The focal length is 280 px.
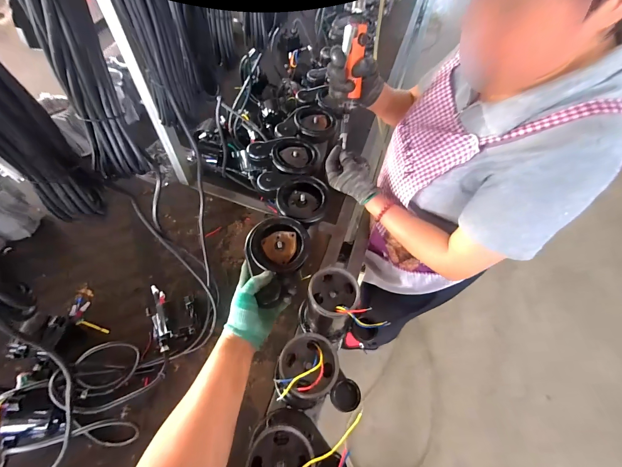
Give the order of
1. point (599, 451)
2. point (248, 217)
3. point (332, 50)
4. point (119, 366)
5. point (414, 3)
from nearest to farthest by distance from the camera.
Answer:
1. point (332, 50)
2. point (119, 366)
3. point (248, 217)
4. point (599, 451)
5. point (414, 3)

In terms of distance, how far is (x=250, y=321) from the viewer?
1.493 ft

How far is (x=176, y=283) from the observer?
26.22 inches

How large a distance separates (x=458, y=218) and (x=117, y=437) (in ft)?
2.449

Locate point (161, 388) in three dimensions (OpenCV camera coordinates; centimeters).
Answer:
(-29.6, 30.7, 55.3)

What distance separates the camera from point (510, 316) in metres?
1.469

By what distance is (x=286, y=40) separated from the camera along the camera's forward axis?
122.8 centimetres

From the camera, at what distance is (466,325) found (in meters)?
1.539

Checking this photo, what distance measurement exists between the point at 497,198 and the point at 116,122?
0.528 meters

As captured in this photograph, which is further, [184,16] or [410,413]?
[410,413]

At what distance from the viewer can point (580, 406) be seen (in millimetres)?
1255

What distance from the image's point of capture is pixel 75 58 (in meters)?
0.276

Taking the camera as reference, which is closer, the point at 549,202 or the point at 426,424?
the point at 549,202

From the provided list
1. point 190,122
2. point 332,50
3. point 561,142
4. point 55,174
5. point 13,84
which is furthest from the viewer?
point 332,50

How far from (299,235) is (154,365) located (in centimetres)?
39.6

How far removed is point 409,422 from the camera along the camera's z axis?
4.031 ft

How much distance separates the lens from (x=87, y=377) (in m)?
0.523

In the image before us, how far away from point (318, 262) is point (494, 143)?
18.32 inches

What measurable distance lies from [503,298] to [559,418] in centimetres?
55.3

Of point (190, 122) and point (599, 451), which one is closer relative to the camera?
point (190, 122)

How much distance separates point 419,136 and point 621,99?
0.256 m

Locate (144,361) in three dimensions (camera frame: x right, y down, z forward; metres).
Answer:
(-0.334, 0.257, 0.562)

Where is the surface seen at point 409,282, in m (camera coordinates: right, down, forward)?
(0.249, 0.124, 0.707)
